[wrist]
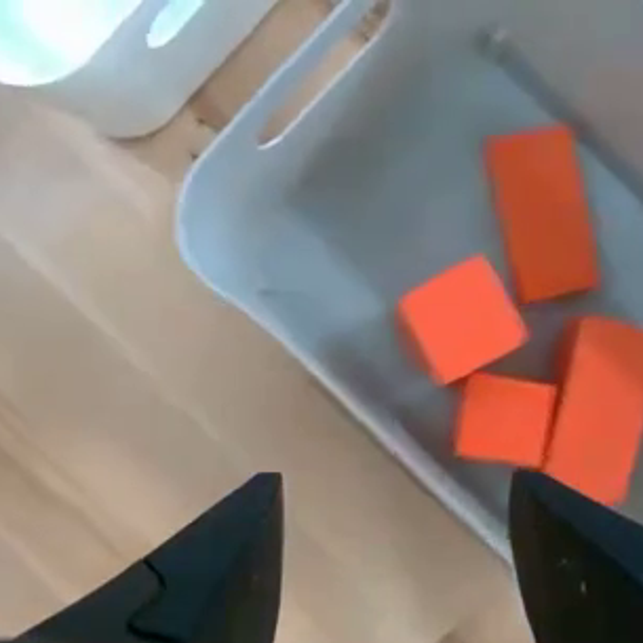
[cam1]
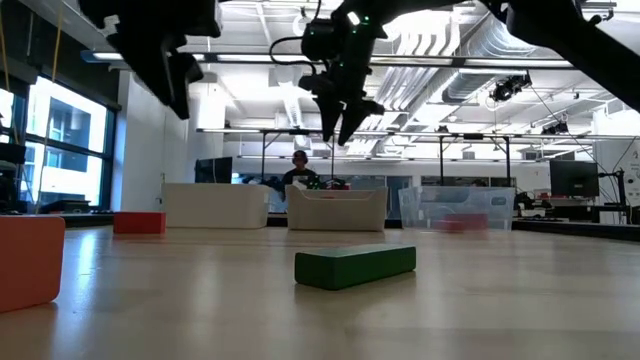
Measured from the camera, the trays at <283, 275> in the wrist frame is 26.4 cm away.
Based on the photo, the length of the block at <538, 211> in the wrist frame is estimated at 6.0 cm.
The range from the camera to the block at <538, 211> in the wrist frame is 24.7 cm.
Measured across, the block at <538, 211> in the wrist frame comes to 3.1 cm.
